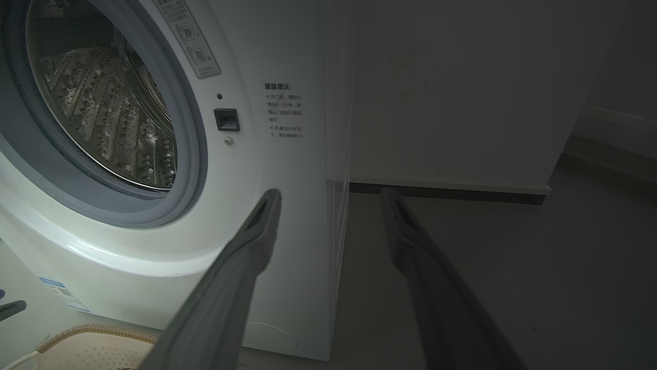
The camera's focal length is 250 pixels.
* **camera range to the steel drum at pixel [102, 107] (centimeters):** 53.5
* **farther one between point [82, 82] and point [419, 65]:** point [419, 65]
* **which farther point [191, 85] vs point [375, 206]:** point [375, 206]
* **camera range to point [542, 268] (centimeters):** 65.1
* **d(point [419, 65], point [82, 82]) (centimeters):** 78.6
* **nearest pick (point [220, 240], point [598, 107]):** point [220, 240]
